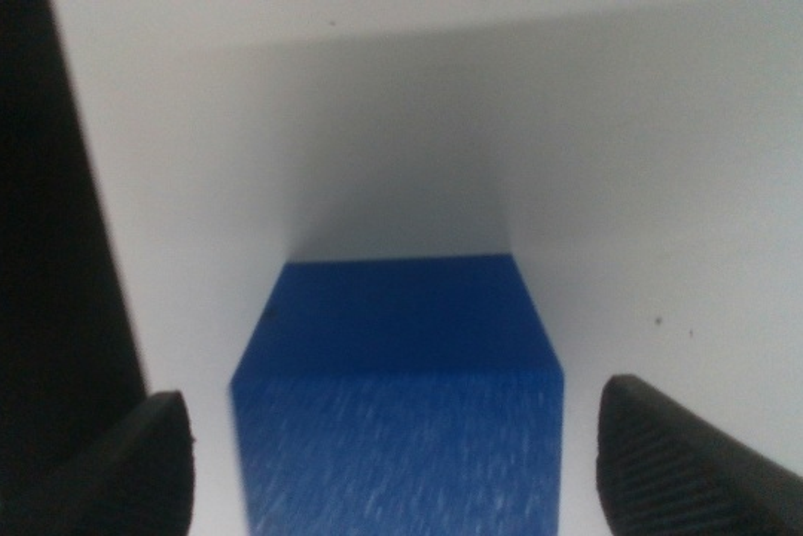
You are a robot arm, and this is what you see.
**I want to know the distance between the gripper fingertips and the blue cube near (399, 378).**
2.9cm

